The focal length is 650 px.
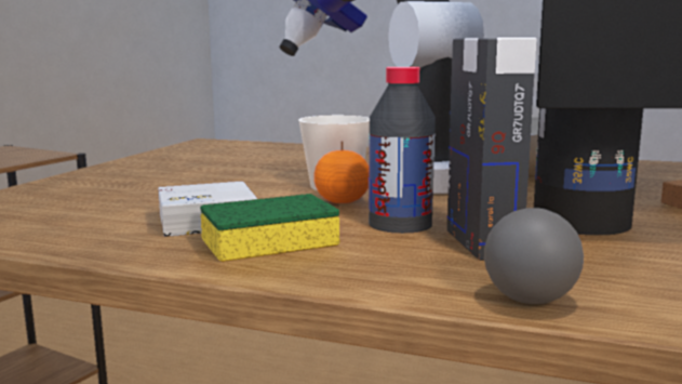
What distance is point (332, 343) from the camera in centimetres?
232.6

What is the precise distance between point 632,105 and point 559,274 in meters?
0.177

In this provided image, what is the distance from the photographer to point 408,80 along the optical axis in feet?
1.865

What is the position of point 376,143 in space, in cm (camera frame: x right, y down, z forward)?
(3.2, -4.3, 57.7)

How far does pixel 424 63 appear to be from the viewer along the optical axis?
70.4 cm

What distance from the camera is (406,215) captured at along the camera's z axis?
58.0 centimetres

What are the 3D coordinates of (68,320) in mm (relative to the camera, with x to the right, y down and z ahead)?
(-1062, 501, 2527)

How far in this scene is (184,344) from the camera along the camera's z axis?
2.323m

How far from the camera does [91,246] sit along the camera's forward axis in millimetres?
553

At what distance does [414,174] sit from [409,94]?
7.0cm

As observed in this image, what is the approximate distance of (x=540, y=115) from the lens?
0.594 metres

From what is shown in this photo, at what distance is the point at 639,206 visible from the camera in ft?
2.211

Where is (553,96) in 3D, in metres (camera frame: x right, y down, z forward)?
(0.163, -0.073, 0.500)

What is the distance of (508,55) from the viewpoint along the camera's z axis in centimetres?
47.6
